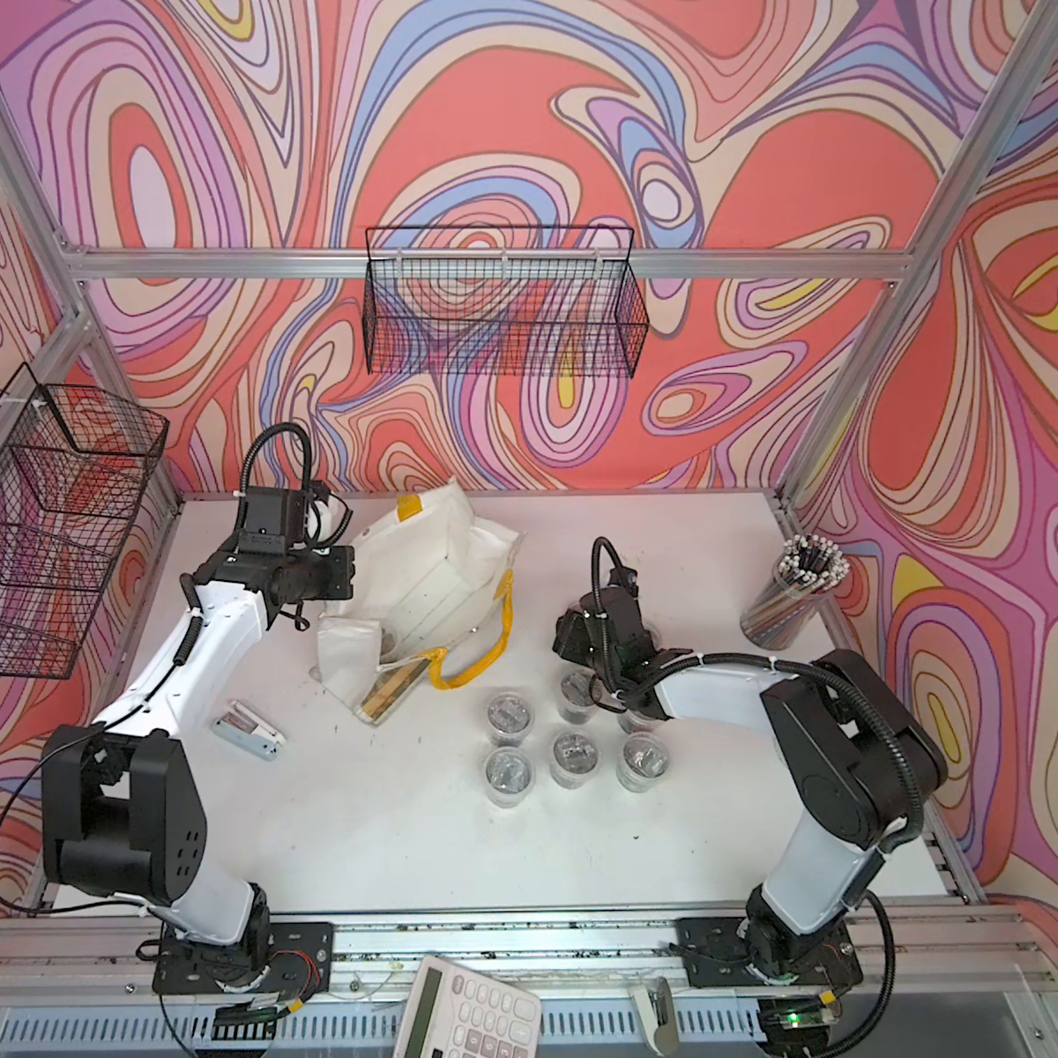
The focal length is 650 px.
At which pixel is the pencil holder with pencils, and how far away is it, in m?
(781, 611), 0.953 m
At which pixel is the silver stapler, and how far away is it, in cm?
(243, 729), 90.5 cm
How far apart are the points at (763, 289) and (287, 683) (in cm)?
92.3
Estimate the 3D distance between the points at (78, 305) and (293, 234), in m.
0.328
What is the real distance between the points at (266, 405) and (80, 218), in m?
0.358
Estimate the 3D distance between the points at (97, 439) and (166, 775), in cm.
74.2
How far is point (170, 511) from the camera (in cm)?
124.3
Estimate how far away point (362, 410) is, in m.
1.117
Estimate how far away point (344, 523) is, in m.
0.747
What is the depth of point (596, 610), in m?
0.753
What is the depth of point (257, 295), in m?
0.963
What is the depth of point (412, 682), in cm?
97.0
